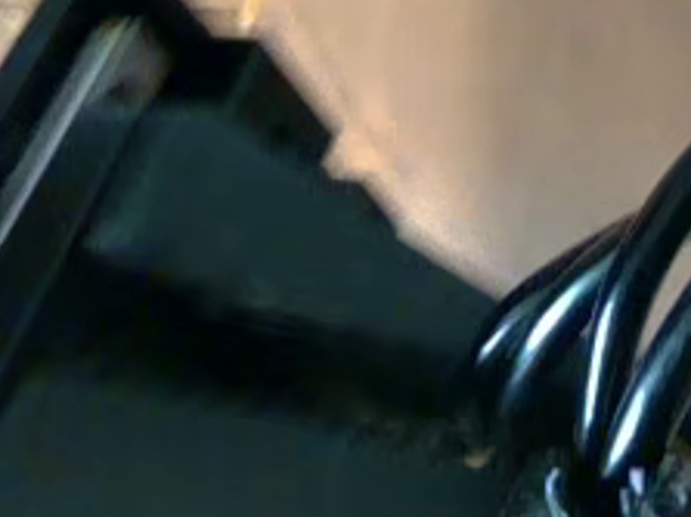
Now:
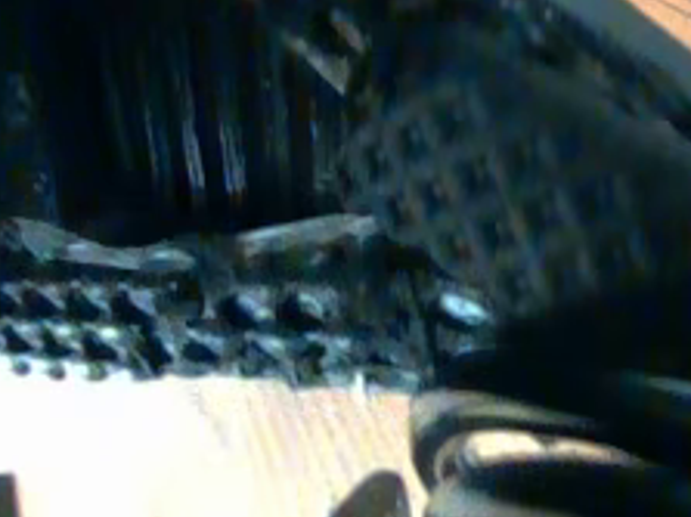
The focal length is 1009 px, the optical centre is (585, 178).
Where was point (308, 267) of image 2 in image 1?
moved
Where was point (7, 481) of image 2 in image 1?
hidden
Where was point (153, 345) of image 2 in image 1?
moved
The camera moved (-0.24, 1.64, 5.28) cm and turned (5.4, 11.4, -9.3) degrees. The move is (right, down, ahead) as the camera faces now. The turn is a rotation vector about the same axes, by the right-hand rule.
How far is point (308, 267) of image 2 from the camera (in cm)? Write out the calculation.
Same point in image 1: it moved, so can't triangulate
Depth ≈ 7.0 cm
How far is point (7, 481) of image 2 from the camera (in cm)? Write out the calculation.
Same point in image 1: hidden, so can't triangulate
Depth ≈ 51.0 cm
